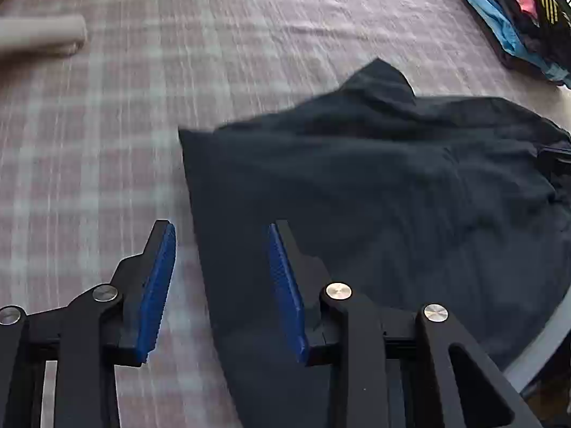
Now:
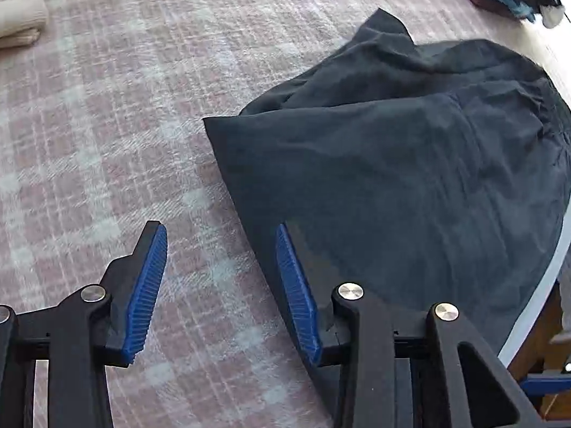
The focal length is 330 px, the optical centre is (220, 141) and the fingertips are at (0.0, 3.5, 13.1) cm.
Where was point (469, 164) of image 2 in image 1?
[451, 215]
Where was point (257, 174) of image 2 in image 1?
[212, 179]
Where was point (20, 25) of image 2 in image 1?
[64, 38]
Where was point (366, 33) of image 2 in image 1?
[356, 78]
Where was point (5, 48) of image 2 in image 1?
[50, 54]
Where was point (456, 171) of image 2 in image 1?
[434, 220]
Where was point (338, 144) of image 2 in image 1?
[294, 169]
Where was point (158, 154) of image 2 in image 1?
[144, 154]
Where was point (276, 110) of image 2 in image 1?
[246, 132]
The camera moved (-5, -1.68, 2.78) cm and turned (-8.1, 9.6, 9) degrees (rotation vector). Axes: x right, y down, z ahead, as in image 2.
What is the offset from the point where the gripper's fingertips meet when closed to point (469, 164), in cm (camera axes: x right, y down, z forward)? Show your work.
In image 1: (451, 215)
Lens distortion: too large to triangulate
Depth ~ 20.1 cm
Right of the camera ~ 19.2 cm
Down from the camera ~ 1.7 cm
Offset = (right, down, depth) - fingertips = (19.2, 1.7, 20.1) - (0.0, 3.5, 13.1) = (19.2, -1.8, 7.0) cm
Would closing now pinch that exact spot? no
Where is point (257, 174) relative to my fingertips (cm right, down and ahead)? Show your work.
In image 1: (212, 179)
Lens distortion: small
Without the rotation = (212, 179) rotated by (8.1, -9.6, -9) degrees = (159, 138)
Shift in x = 159 - 257 = -98 px
Pixels from centre = 159 - 220 = -61 px
Depth = (focal length * move right - pixels from centre * move ahead) / shift = (330 * (-5) - (-61) * 2.78) / (-98) = (-1650 - (-169.58)) / (-98) = -1480.42 / (-98) = 15.1 cm
Right of the camera = (x - centre x) * depth / focal length = (257 - 220) * 15.1 / 330 = 1.7 cm
Down from the camera = (y - centre y) * depth / focal length = (174 - 141) * 15.1 / 330 = 1.5 cm
Offset = (right, down, depth) - fingertips = (1.7, 1.5, 15.1) - (0.0, 3.5, 13.1) = (1.7, -2.0, 2.0) cm
Would closing now pinch that exact spot? no
